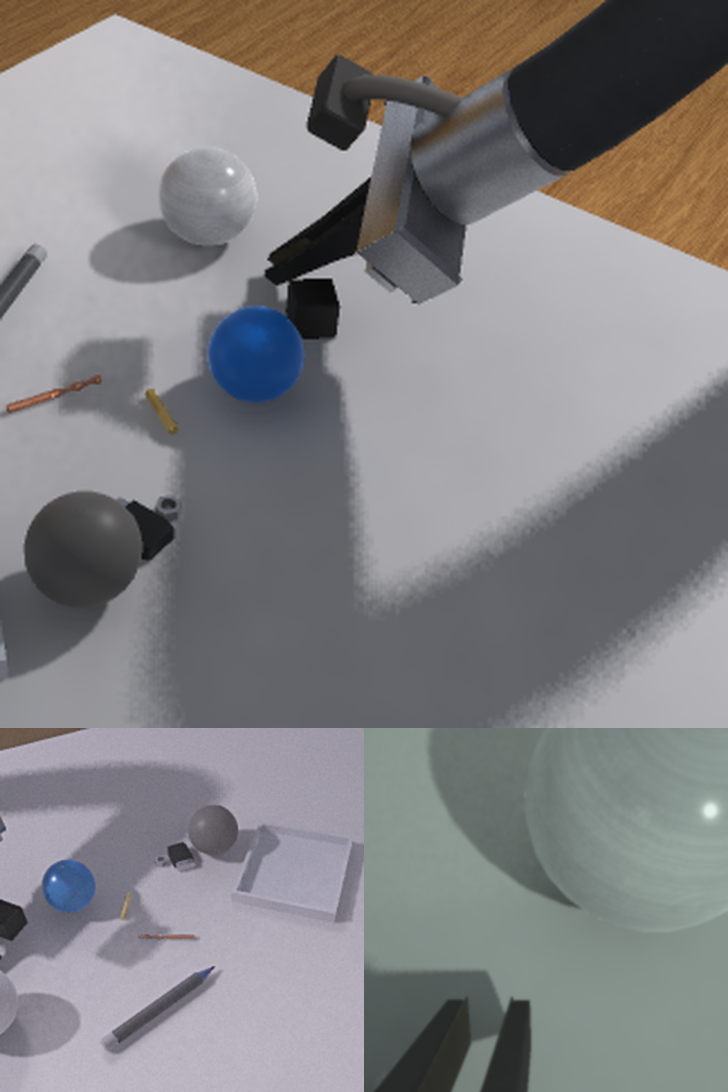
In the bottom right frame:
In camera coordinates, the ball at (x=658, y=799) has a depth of 9.5 centimetres.
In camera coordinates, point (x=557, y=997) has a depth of 13.7 centimetres.
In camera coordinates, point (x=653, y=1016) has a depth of 13.8 centimetres.
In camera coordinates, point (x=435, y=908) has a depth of 14.3 centimetres.
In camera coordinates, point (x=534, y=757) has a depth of 11.9 centimetres.
